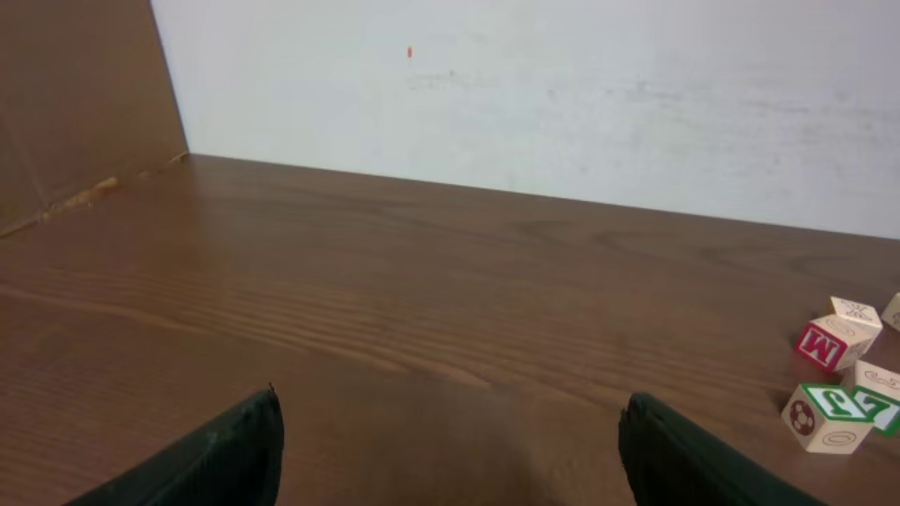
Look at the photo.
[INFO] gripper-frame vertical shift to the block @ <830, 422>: 139 millimeters down
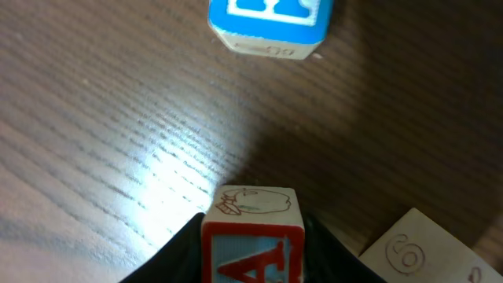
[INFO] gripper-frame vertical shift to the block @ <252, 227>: 19 millimeters up
